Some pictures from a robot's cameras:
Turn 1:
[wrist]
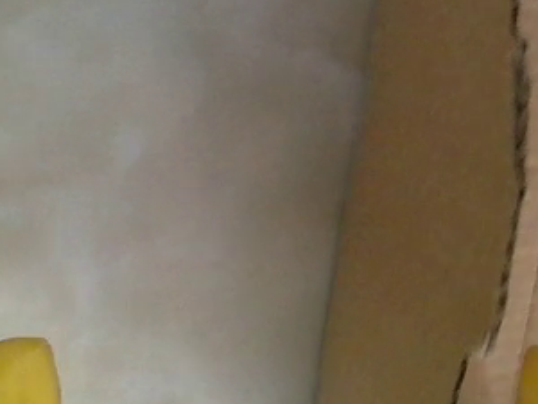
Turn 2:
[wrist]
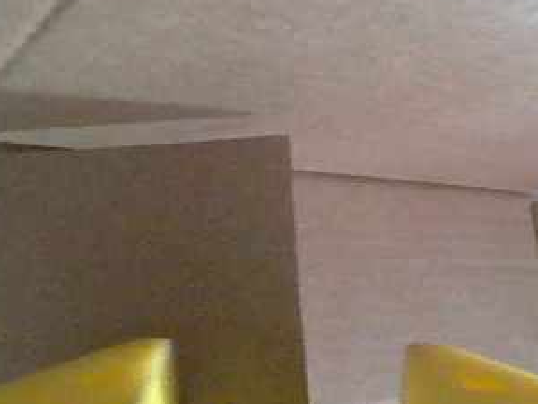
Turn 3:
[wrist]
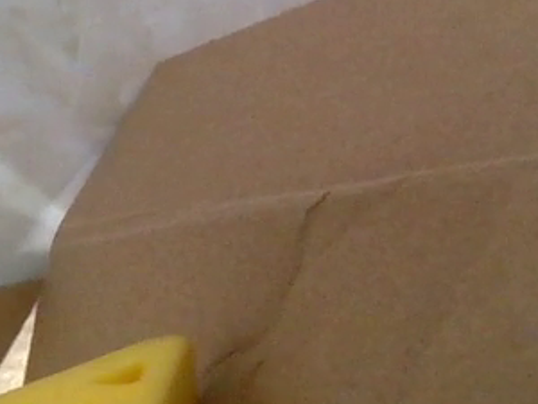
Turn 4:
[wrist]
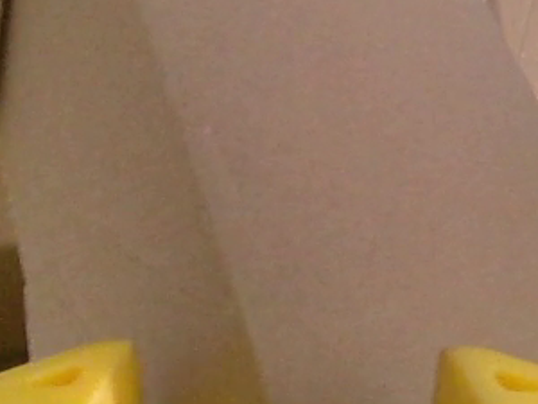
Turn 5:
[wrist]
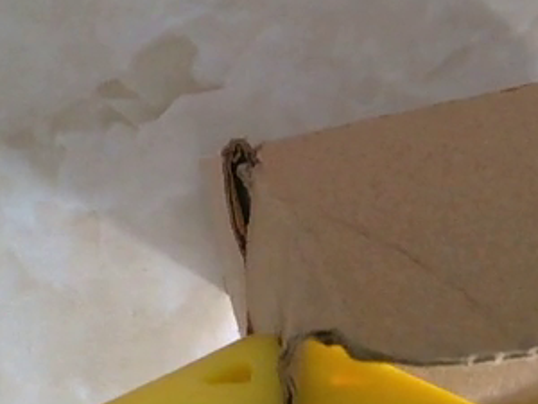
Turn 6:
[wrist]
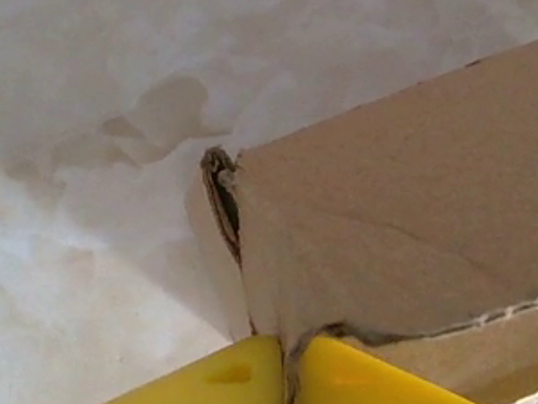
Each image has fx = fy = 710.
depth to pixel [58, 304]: 0.249 meters
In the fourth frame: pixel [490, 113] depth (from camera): 0.173 meters
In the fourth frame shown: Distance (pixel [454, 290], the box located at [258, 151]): 0.047 meters
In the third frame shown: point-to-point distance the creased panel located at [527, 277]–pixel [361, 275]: 0.022 meters
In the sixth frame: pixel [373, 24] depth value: 0.268 meters
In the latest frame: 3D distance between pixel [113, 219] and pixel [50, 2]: 0.083 meters
